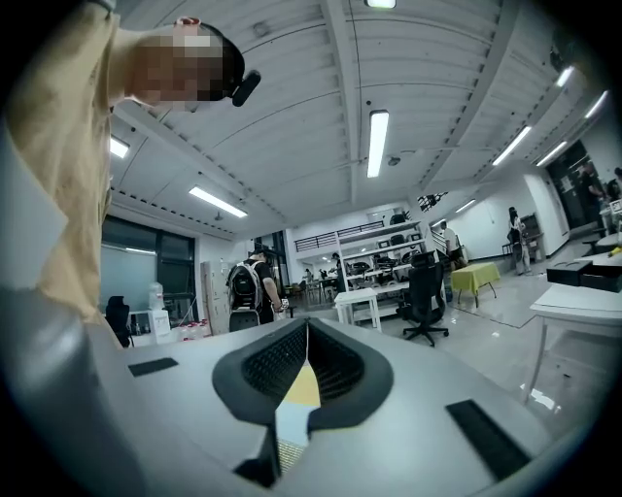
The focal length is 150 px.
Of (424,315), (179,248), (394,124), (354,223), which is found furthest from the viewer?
(354,223)

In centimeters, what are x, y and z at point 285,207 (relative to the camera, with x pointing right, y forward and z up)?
(-59.7, 365.8, 101.2)

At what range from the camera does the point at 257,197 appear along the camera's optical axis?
9.737 feet

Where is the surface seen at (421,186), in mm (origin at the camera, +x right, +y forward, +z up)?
(2958, 3157, 1579)

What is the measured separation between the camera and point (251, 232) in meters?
4.49

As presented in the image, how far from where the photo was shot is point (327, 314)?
3564 millimetres

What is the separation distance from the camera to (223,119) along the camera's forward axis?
1261 millimetres

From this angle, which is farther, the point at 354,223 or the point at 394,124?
the point at 354,223

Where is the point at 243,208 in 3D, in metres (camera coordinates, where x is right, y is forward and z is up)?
(-1.591, 3.366, 0.946)

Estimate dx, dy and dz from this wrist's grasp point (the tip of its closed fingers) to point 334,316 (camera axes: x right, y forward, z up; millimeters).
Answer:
(649, 3280, -1672)

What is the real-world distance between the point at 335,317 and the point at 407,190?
376.1 centimetres

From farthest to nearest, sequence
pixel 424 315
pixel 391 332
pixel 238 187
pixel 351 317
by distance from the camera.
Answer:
pixel 351 317
pixel 238 187
pixel 391 332
pixel 424 315

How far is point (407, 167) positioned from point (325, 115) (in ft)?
7.15

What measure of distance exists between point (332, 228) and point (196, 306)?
5030 millimetres

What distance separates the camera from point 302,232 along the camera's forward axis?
219.80 inches

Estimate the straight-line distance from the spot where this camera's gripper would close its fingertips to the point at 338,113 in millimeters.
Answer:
2213

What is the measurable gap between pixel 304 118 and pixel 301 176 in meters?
1.16

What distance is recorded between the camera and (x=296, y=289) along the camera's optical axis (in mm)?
4966

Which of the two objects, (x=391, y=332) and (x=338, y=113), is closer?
(x=338, y=113)

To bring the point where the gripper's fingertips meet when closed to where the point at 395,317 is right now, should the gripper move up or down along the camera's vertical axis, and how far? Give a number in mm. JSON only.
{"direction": "down", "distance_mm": 1410}

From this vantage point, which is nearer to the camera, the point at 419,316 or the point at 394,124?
the point at 419,316

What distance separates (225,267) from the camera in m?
3.72

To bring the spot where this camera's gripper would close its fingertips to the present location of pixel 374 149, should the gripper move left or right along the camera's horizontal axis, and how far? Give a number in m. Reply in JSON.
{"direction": "right", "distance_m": 0.888}

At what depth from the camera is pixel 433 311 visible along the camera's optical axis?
1.35 metres

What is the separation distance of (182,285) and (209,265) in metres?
1.10

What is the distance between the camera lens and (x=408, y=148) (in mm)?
2021

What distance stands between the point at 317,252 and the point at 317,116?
425.2cm
